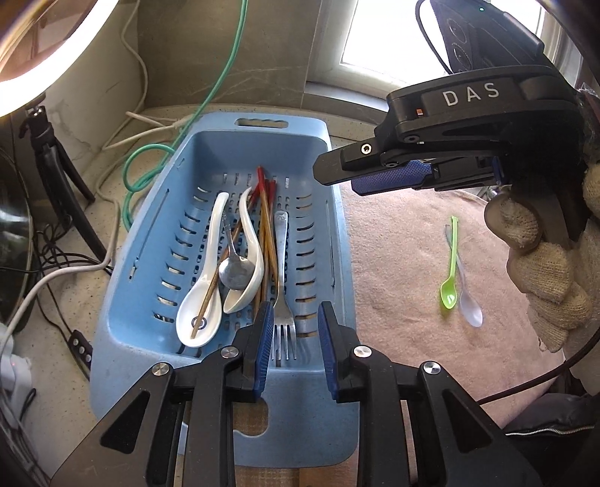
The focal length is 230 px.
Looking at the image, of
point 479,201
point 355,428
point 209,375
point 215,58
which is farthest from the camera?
point 479,201

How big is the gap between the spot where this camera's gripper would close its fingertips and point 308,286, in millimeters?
97

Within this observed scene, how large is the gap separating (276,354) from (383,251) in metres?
0.15

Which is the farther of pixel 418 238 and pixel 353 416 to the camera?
pixel 418 238

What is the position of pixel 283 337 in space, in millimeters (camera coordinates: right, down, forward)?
(-12, 80, 198)

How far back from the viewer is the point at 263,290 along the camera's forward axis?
21.7 cm

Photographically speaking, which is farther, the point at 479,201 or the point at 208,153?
the point at 479,201

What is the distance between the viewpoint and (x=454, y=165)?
113 mm

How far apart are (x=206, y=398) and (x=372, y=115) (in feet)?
1.72

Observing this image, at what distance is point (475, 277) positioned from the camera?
24.2 centimetres

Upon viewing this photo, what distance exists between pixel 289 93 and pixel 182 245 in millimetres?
356

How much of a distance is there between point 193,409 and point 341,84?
2.001 ft

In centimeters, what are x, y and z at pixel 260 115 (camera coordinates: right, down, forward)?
(-5.0, -19.0, 28.6)

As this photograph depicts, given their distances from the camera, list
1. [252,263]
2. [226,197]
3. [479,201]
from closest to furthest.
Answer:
1. [252,263]
2. [226,197]
3. [479,201]

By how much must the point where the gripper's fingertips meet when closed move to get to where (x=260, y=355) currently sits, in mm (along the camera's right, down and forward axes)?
(-13, 5, -51)

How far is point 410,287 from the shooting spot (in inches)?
8.65

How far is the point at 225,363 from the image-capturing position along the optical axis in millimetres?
72

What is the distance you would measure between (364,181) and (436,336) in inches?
6.78

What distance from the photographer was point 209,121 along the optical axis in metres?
0.27

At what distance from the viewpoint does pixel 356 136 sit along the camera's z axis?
1.457 feet

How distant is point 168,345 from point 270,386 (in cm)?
11.4

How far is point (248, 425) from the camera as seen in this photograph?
0.330 feet

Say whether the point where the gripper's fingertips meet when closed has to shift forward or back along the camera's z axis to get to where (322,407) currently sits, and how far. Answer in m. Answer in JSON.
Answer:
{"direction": "back", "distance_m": 0.020}

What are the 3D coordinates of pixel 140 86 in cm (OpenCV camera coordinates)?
(-32.7, -34.2, 30.7)

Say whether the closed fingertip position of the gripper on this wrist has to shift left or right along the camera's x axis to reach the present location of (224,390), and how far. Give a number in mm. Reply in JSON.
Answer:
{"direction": "left", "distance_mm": 22}

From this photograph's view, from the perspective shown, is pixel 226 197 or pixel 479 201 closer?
pixel 226 197

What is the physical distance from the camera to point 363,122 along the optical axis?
422 mm
